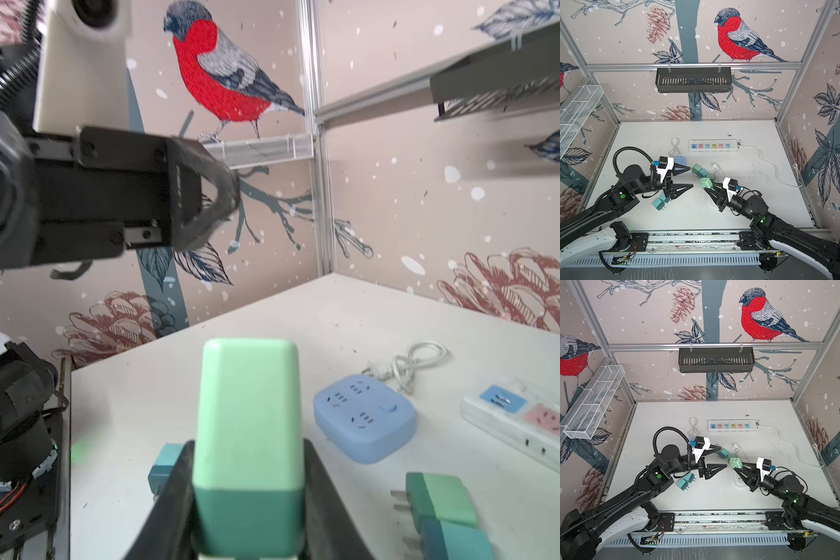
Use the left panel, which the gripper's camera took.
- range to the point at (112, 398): 0.50 meters.
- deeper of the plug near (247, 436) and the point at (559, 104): The point at (559, 104).
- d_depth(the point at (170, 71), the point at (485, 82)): 0.23 meters.
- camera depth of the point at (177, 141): 0.18 meters.
